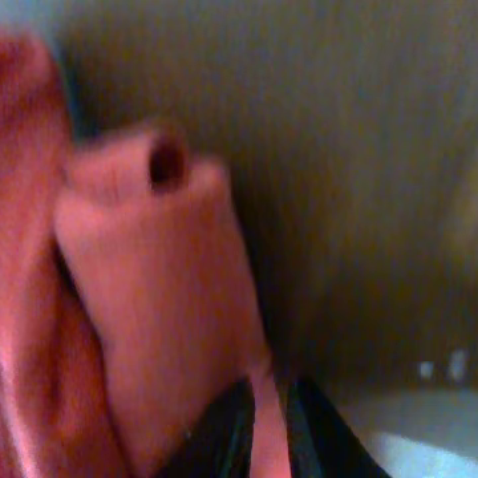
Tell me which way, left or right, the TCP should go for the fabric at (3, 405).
Left
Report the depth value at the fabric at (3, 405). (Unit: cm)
8.2 cm
